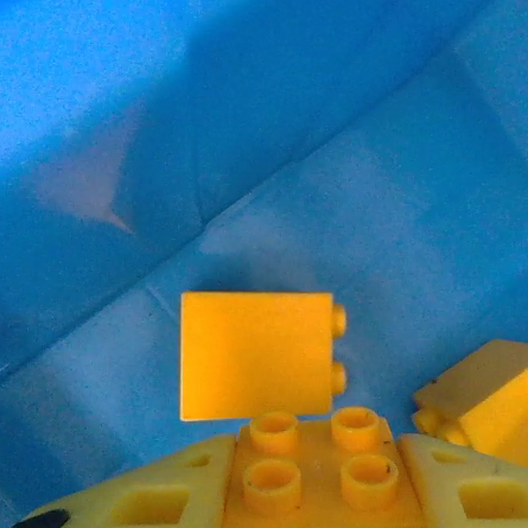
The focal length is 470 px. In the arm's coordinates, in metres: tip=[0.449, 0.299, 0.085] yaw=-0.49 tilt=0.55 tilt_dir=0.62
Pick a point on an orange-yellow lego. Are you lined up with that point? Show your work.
Orange-yellow lego: pixel (322, 498)
Spot straight below the gripper: (322, 460)
Gap right in the picture: about -0.006 m
Gap up in the picture: about 0.000 m
Picture right, in the arm's axes = (cos(yaw), sin(yaw)) = (cos(-0.49), sin(-0.49)) = (0.882, -0.471)
Picture up, in the arm's axes = (-sin(yaw), cos(yaw)) = (0.471, 0.882)
Move = gap right * picture right + gap up * picture up = -0.006 * (0.882, -0.471) + 0.000 * (0.471, 0.882) = (-0.005, 0.003) m
Goal = tip + move = (0.449, 0.299) + (-0.005, 0.003) = (0.444, 0.302) m
Length of the move = sqrt((-0.005)^2 + 0.003^2) = 0.006 m
Lined up (within 0.02 m)? 0.006 < 0.02, so yes
